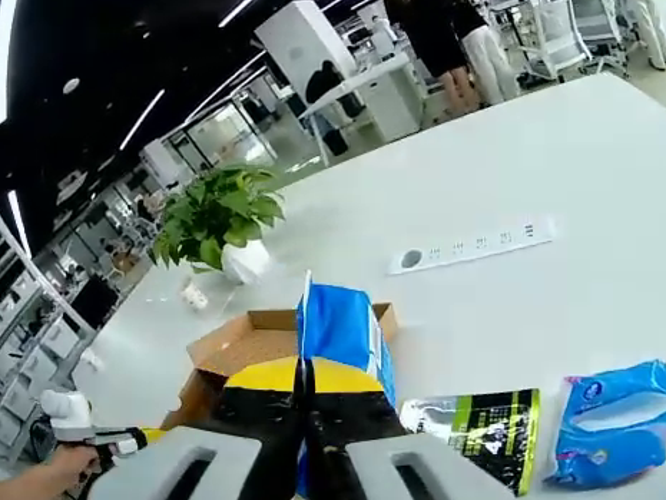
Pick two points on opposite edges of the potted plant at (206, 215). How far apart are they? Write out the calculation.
Actual size ~ 23.9 cm
Endpoints: (165, 206), (261, 227)
Size in pixels = sqrt((261 - 165)**2 + (227 - 206)**2) = 98 px
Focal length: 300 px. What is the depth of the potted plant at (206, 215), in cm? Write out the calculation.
Depth = focal length * actual size / size in pixels = 300 * 23.9 / 98 = 73.2 cm
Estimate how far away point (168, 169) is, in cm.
577.7
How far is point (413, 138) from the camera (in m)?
0.94
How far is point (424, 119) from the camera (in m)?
3.20
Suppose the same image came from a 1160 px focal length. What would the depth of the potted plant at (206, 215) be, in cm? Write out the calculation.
Depth = focal length * actual size / size in pixels = 1160 * 23.9 / 98 = 282.9 cm
